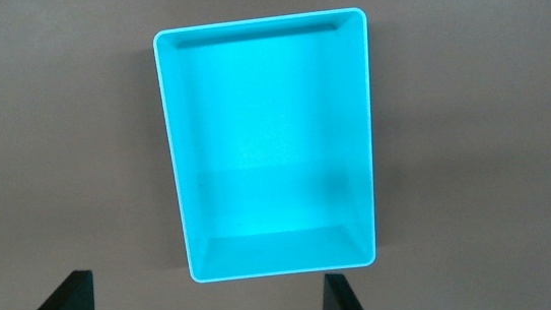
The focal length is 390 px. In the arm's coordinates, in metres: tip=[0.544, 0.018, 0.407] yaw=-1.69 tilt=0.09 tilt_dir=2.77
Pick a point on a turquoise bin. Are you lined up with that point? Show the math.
Turquoise bin: pixel (266, 97)
Spot straight below the gripper: (233, 124)
Offset right in the image ~ 0.046 m
Offset up in the image ~ 0.038 m
Image right, in the arm's axes = (cos(yaw), sin(yaw)) = (cos(-1.69), sin(-1.69)) = (-0.119, -0.993)
Image up, in the arm's axes = (-sin(yaw), cos(yaw)) = (0.993, -0.119)
Move = offset right * image right + offset up * image up = 0.046 * (-0.119, -0.993) + 0.038 * (0.993, -0.119) = (0.032, -0.050) m
Goal = tip + move = (0.544, 0.018) + (0.032, -0.050) = (0.576, -0.032) m
Length of the move = sqrt(0.032**2 + (-0.050)**2) = 0.059 m
Lined up (within 0.02 m)? 0.059 >= 0.02, so no
